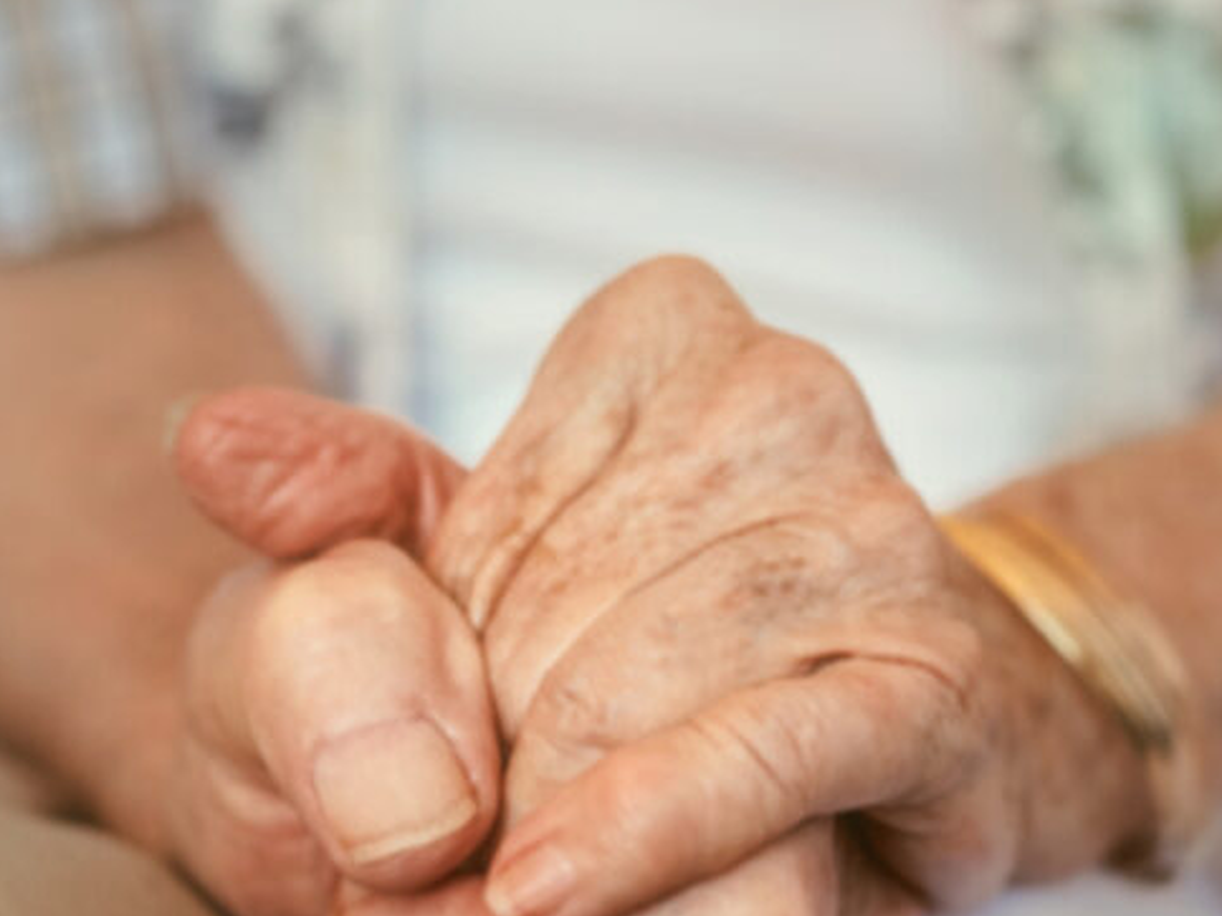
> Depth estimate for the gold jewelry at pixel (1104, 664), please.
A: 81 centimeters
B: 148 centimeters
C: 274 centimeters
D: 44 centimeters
D
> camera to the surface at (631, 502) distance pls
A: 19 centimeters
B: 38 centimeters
B
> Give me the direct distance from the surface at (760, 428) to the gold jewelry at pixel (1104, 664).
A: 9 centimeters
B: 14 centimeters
A
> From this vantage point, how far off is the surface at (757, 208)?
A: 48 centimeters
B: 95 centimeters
A
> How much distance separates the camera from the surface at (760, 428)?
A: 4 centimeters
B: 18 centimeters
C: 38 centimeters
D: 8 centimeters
C
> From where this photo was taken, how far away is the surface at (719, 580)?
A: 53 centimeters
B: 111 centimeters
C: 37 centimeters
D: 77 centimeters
C
